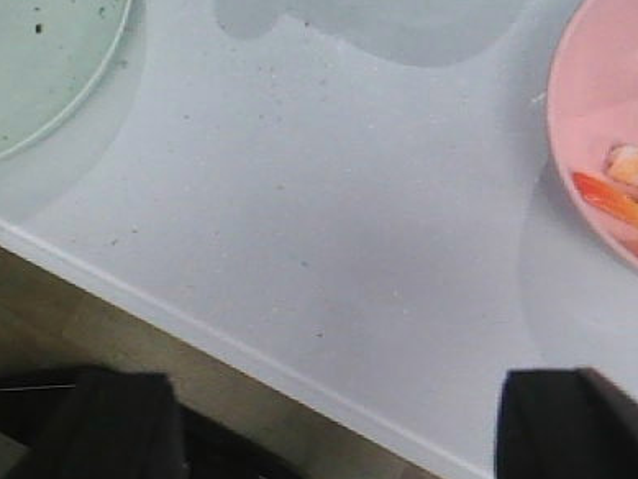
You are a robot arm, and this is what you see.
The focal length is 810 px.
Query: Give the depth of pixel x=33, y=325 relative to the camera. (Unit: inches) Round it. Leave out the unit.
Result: 45
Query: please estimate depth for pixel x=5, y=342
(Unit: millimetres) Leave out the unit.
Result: 1131
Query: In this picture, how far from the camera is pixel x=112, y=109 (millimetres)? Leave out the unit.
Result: 351
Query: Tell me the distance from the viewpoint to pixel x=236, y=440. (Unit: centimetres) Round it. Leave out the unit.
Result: 106
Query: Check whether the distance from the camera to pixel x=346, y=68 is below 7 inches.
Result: no
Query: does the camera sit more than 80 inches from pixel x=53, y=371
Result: no
